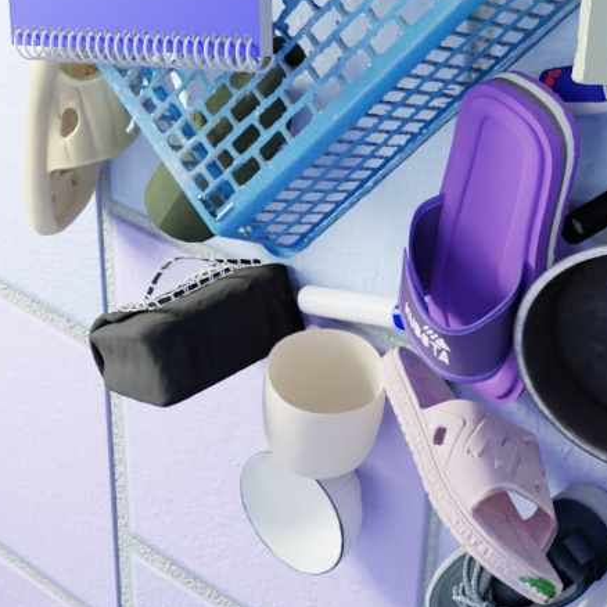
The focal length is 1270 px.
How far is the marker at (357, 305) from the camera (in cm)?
100.0
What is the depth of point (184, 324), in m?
0.981
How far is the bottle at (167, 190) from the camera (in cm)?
99.0
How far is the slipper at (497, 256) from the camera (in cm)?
85.1
